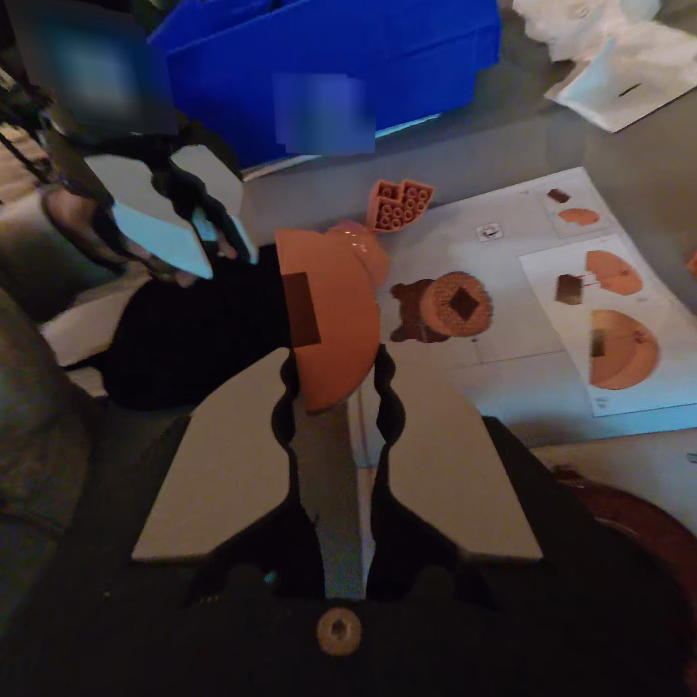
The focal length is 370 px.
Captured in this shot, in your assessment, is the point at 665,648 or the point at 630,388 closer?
the point at 665,648

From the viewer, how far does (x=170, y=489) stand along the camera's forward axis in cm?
7.1

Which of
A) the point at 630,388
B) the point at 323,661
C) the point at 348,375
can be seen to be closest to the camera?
the point at 323,661

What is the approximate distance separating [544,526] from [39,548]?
0.875 feet

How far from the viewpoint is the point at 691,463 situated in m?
0.154

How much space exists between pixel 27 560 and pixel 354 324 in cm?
23.2

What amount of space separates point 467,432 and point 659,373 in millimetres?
141

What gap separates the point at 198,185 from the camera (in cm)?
21.3

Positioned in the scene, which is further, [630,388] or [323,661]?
[630,388]

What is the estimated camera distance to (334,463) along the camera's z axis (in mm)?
195

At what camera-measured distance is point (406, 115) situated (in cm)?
34.8

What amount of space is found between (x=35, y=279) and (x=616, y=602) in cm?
38.5

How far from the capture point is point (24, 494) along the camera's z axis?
196 mm

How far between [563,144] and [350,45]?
0.179 m

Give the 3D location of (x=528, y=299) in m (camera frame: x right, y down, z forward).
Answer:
(0.106, -0.027, 0.220)

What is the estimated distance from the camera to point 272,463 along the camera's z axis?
0.077 m

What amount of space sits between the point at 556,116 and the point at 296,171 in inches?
8.94

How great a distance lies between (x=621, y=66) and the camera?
307 millimetres

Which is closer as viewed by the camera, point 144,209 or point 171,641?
point 171,641

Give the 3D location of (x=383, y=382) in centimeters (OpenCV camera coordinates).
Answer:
(1.2, 1.3, 12.5)

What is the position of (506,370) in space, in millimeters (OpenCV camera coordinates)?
(82, 13, 192)

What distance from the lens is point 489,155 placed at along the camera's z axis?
1.014 ft

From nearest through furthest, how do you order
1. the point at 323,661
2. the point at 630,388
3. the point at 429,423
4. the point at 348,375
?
1. the point at 323,661
2. the point at 429,423
3. the point at 348,375
4. the point at 630,388
